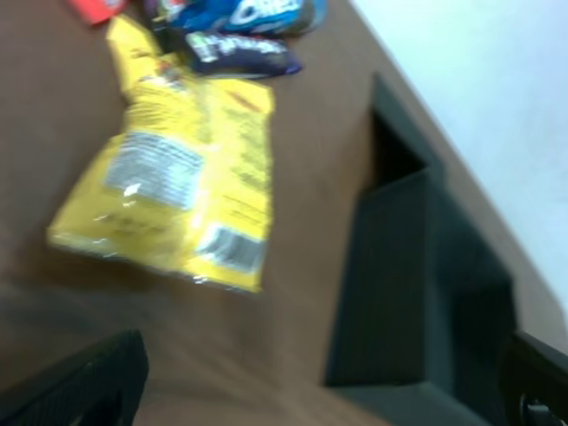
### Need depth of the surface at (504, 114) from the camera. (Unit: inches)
24.8 in

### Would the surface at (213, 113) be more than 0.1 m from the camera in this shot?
yep

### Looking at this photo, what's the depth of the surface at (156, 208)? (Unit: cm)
18.4 cm

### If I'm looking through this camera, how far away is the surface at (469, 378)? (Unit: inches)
15.2 in

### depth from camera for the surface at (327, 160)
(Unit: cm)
36.3 cm

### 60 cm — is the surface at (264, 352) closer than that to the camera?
yep

